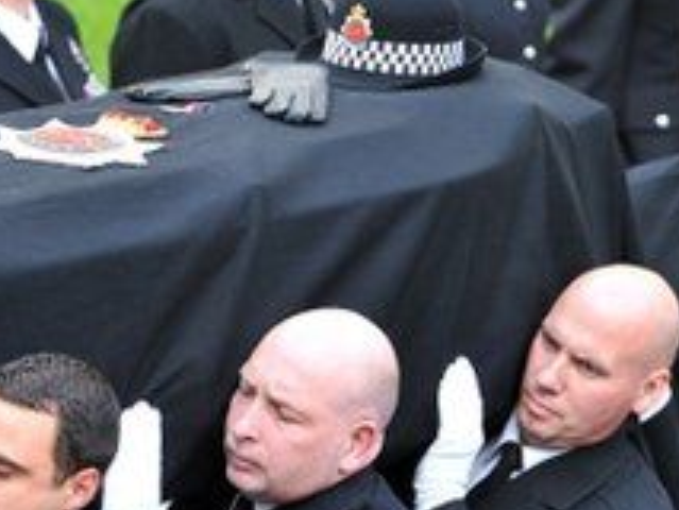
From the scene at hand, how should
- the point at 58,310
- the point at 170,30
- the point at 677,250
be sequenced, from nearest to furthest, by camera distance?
the point at 58,310 → the point at 677,250 → the point at 170,30

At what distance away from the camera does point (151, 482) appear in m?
12.1

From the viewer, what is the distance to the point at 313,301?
12308 millimetres

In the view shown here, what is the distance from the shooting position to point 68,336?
11777mm

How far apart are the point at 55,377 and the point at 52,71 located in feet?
19.5

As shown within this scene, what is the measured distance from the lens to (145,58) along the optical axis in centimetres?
1832

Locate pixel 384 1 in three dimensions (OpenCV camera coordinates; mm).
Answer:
(80, -457, 13321)

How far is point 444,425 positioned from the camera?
12760 millimetres

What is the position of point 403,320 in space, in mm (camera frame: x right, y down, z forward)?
(108, 111, 12585)

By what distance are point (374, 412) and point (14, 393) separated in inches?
38.2

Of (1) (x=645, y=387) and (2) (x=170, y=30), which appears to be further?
(2) (x=170, y=30)

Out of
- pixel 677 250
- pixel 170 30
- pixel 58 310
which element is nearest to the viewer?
pixel 58 310

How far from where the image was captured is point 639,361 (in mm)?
12891

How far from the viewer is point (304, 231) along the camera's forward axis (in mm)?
12252

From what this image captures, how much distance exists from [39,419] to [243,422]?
902mm

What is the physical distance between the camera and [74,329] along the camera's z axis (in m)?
11.8

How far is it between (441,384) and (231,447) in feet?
2.10

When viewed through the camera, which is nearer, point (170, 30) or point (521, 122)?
point (521, 122)

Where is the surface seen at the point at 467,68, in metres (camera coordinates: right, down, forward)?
(0.23, -0.34, 13.36)

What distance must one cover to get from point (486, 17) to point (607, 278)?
637 centimetres

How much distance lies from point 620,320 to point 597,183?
2.12 feet

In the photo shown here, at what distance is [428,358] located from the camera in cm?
1271
